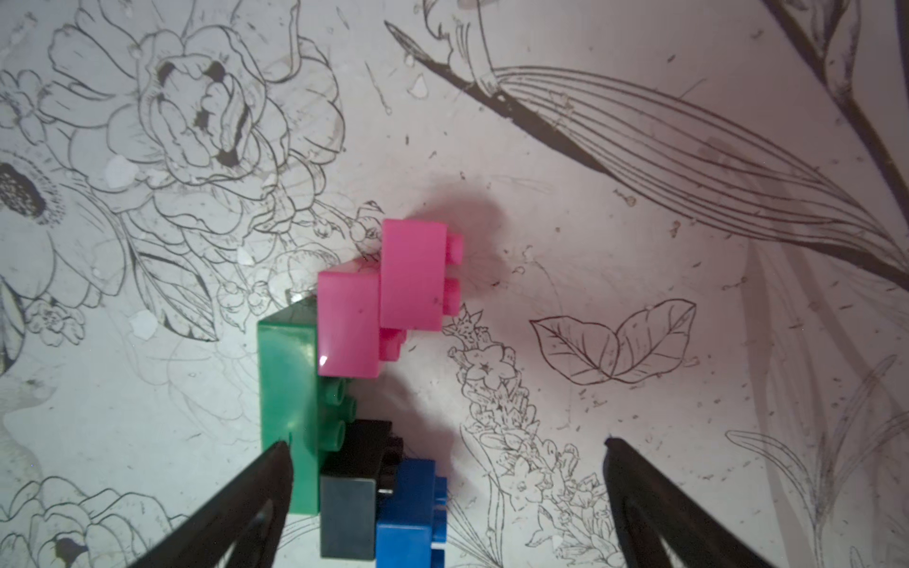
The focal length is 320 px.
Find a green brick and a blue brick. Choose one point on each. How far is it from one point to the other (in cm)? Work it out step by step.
Green brick: pixel (307, 407), depth: about 10.4 cm
Blue brick: pixel (412, 523), depth: about 11.2 cm
Difference across the image: about 5.3 cm
Depth difference = 11.2 - 10.4 = 0.8 cm
Distance = sqrt(difference across the image^2 + depth difference^2) = sqrt(5.3^2 + 0.8^2) = 5.4 cm
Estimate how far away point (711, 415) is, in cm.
13.6
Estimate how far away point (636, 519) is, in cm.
8.2
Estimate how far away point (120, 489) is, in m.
0.14
